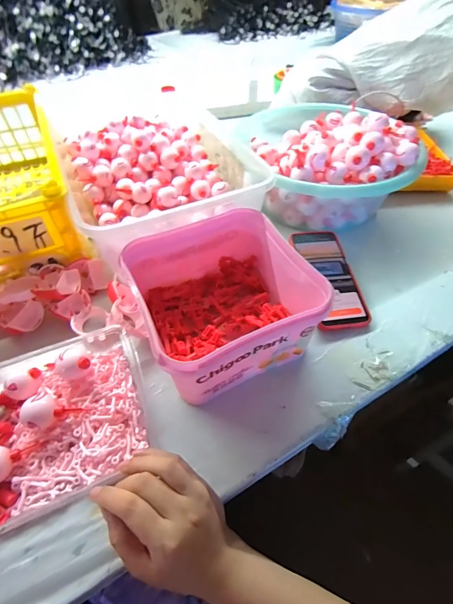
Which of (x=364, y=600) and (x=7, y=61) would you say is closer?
(x=364, y=600)

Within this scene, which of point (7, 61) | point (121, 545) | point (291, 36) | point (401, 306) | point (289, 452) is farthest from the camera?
point (291, 36)

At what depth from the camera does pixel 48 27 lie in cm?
106.4

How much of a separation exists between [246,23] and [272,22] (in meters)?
0.118

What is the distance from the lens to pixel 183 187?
1.902 feet

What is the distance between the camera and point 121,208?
0.570 metres

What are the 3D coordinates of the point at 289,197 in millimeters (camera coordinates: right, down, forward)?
(101, -167, 518)

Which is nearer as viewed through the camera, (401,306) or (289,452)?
(289,452)

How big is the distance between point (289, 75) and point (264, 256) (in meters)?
0.601

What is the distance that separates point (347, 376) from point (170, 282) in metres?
0.267

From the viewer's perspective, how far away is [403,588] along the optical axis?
0.873m

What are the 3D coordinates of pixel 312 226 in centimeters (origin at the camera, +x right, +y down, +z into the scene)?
(14.8, -13.1, 55.8)

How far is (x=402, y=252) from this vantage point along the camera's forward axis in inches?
21.35

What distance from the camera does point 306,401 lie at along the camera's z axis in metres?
0.375

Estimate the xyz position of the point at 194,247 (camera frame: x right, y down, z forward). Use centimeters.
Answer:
(-4.4, -7.4, 43.5)

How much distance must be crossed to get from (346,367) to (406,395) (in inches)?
20.02

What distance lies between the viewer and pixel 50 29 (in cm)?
107.0

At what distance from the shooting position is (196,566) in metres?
0.260

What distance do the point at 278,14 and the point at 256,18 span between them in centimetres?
10.6

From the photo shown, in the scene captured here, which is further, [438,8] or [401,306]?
[438,8]

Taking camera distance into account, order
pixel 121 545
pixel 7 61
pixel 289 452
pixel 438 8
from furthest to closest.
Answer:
pixel 7 61 > pixel 438 8 > pixel 289 452 > pixel 121 545

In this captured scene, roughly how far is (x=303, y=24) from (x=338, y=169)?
143.0 centimetres

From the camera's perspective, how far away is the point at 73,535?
0.298 metres
